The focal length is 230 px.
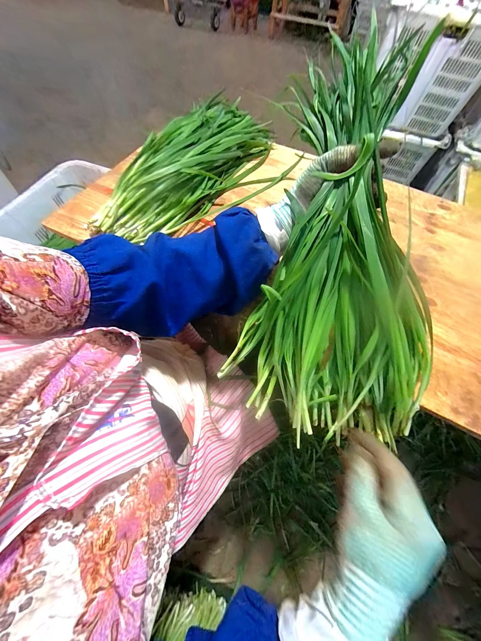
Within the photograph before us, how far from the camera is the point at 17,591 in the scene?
0.128 metres

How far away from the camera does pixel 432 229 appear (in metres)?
0.453

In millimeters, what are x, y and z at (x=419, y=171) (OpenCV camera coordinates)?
(954, -798, 1255)

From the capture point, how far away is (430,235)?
44.5cm

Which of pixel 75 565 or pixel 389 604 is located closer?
pixel 75 565

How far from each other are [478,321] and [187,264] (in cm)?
44.4

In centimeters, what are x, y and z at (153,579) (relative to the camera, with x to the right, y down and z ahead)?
(-7.1, 21.1, 19.1)

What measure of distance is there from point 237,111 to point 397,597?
81.6cm

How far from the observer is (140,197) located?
385 millimetres

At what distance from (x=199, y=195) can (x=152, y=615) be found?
524mm

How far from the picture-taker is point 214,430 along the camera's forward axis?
39.1 cm

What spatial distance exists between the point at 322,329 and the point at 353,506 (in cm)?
17.3

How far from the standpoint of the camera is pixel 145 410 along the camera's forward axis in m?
0.244

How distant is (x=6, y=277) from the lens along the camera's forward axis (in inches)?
6.69

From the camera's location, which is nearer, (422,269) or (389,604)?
(389,604)

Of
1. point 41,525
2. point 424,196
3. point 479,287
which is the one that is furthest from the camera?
point 424,196

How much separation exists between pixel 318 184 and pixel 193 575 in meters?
0.973

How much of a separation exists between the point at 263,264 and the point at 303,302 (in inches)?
2.70

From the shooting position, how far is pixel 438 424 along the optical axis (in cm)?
85.8

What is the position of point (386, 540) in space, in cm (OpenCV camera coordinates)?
(11.3, 17.1, 18.2)

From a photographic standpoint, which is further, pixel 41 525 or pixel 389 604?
pixel 389 604

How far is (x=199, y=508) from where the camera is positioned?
0.354 metres

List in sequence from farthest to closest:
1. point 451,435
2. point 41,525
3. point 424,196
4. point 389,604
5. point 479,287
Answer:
point 451,435 → point 424,196 → point 479,287 → point 389,604 → point 41,525
